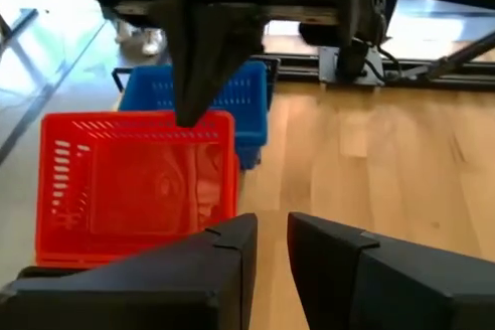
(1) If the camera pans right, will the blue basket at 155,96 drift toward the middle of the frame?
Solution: no
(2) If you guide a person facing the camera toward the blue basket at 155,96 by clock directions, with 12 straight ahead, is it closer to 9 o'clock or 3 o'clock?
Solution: 3 o'clock
